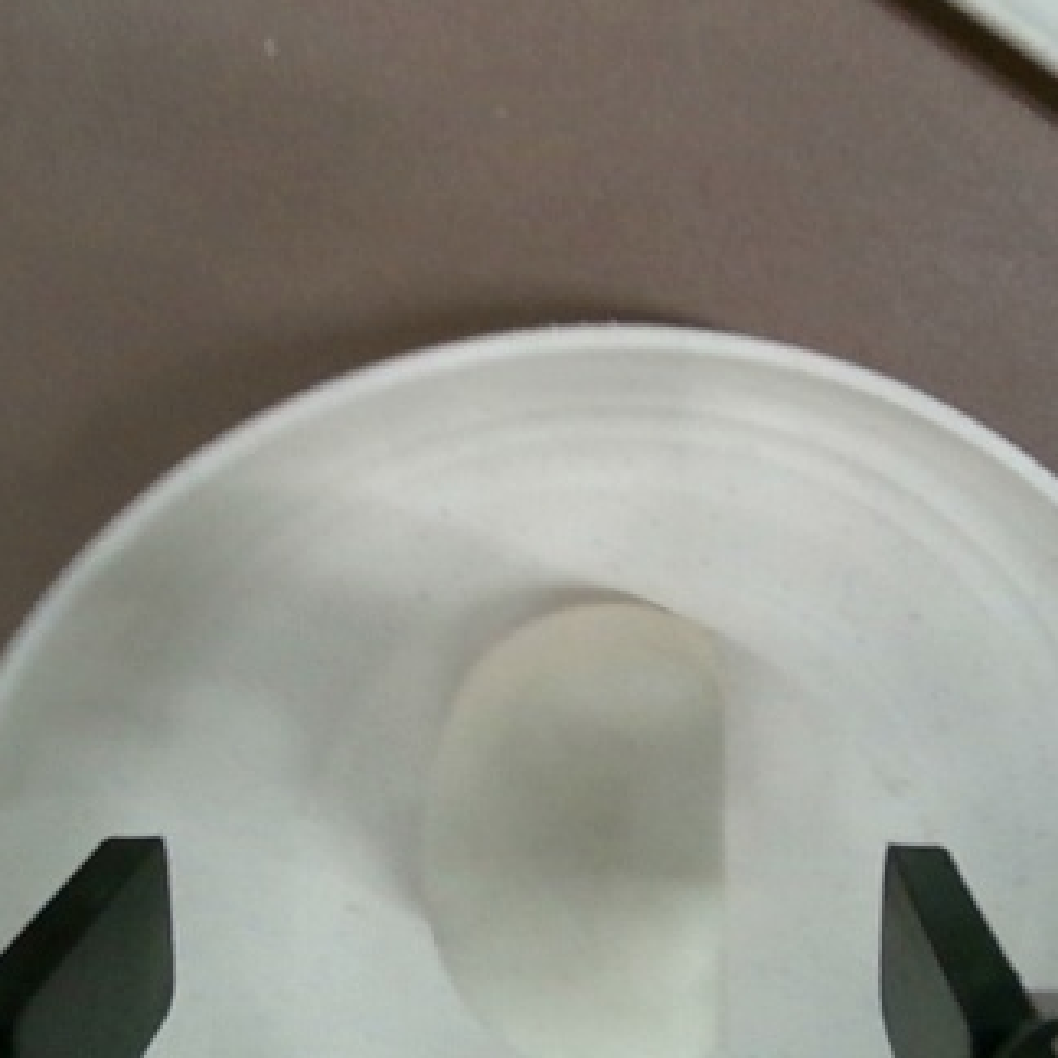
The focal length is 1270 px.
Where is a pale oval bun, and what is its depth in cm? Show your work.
Location: (579, 840)
Edges: (422, 844), (726, 844)
Apparent size = 726 - 422 = 304 px
True size: about 4.7 cm
Distance = focal length * true size / apparent size = 1270 * 4.7 / 304 = 19.6 cm
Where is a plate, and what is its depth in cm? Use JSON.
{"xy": [204, 628], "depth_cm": 18.0}
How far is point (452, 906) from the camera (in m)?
0.195
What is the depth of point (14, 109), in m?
0.179
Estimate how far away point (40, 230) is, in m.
0.182
